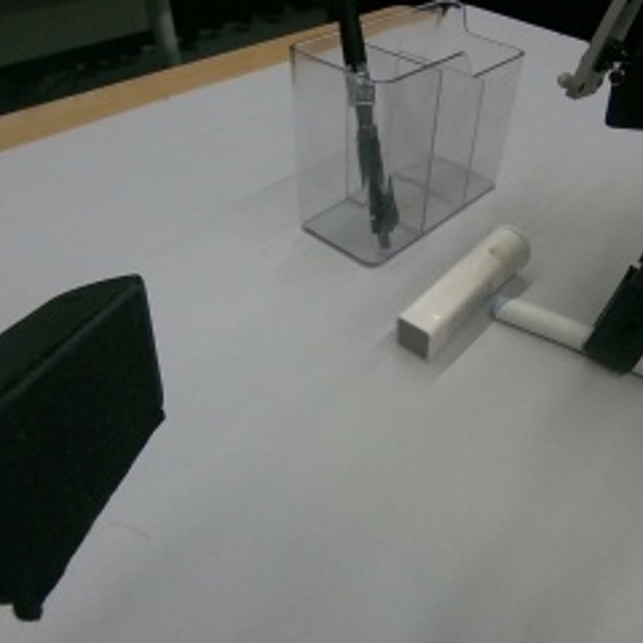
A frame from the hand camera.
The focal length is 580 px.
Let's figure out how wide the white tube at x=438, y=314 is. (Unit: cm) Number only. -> 2.2
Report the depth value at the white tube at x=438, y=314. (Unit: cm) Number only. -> 26.2
